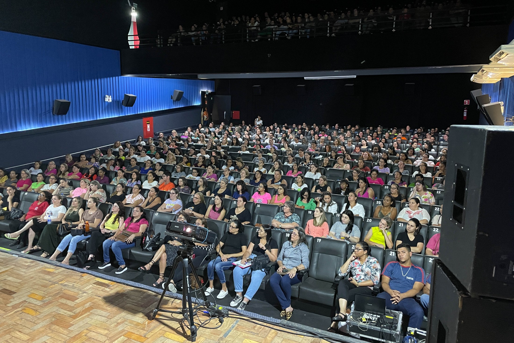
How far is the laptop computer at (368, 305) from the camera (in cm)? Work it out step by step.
Endpoints: (354, 301), (386, 307)
Physical size: about 32.2 cm
Size in the image = sqrt((386 - 354)^2 + (307 - 301)^2) = 33 px
Focal length: about 380 px
Distance from the camera = focal length * physical size / size in the image = 380 * 32.2 / 33 = 370.8 cm
